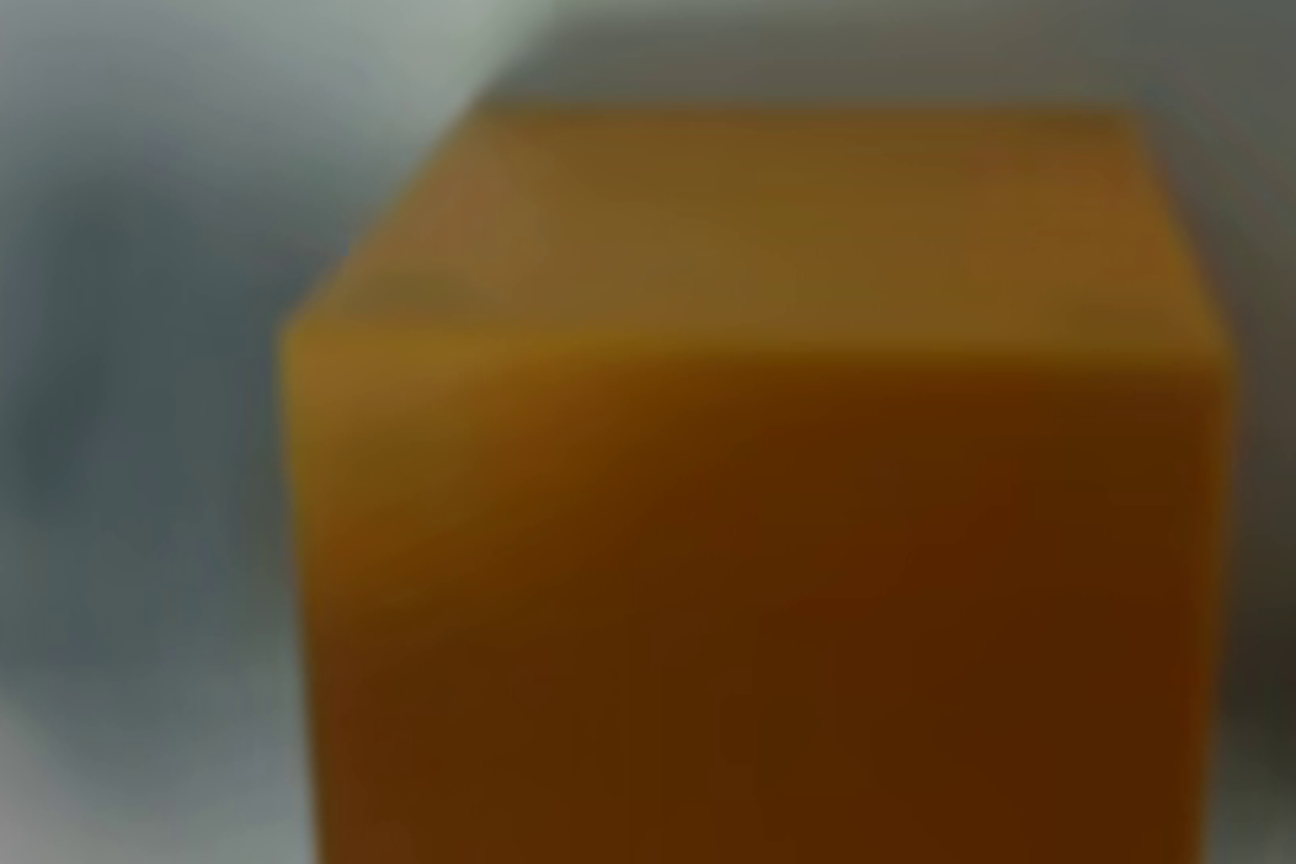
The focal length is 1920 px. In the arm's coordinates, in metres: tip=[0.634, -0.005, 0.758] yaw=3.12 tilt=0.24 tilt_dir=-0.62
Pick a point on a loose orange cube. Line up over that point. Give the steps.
Loose orange cube: pixel (760, 523)
Spot straight below the gripper: (621, 711)
Gap right in the image ≈ 0.010 m
Gap up in the image ≈ 0.024 m
Image right, in the arm's axes = (cos(yaw), sin(yaw)) = (cos(3.12), sin(3.12)) = (-1.000, 0.022)
Image up, in the arm's axes = (-sin(yaw), cos(yaw)) = (-0.022, -1.000)
Move = gap right · image right + gap up · image up = 0.010 · (-1.000, 0.022) + 0.024 · (-0.022, -1.000) = (-0.011, -0.024) m
New position = tip + move = (0.634, -0.005) + (-0.011, -0.024) = (0.623, -0.029) m
Distance to move = √((-0.011)² + (-0.024)²) = 0.026 m
Lined up to begin with (within 0.02 m)? 0.026 ≥ 0.02, so no
